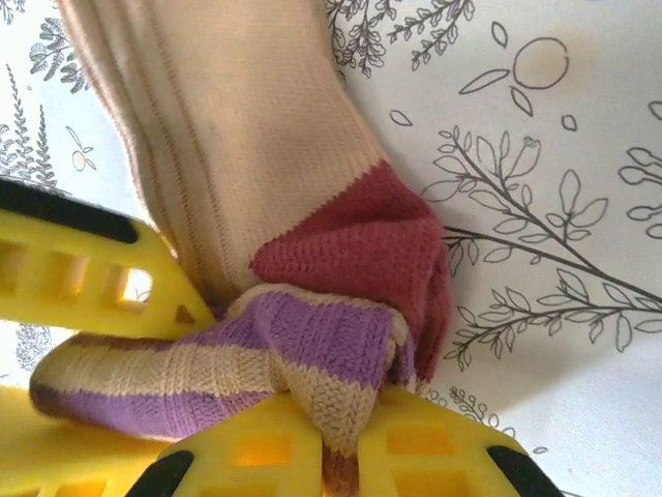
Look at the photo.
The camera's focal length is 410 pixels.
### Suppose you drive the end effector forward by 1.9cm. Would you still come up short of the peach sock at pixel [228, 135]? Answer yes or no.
yes

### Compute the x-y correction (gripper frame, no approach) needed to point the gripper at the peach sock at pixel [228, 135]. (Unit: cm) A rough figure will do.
left: 3cm and up: 5cm

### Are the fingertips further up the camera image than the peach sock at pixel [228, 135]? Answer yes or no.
no

